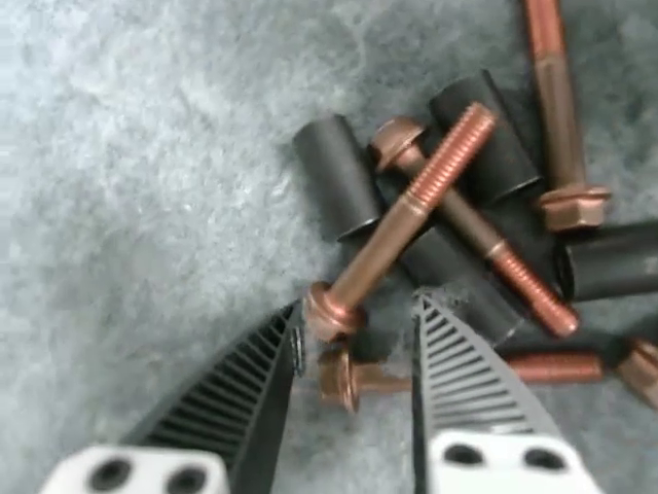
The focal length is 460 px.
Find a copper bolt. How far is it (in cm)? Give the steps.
Position in the image: (345, 378)
Opposite edges: (348, 410), (370, 364)
Size in the image = sqrt((370 - 348)**2 + (410 - 364)**2) = 51 px
True size ~ 1.4 cm
Depth = focal length * true size / size in the image = 460 * 1.4 / 51 = 12.6 cm
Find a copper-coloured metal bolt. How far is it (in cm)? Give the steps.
Position in the image: (332, 313)
Opposite edges: (314, 332), (492, 129)
Size in the image = sqrt((492 - 314)**2 + (332 - 129)**2) = 270 px
True size ~ 7.0 cm
Depth = focal length * true size / size in the image = 460 * 7.0 / 270 = 11.9 cm
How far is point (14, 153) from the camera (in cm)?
17.1
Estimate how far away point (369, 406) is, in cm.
13.5
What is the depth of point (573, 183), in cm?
11.6
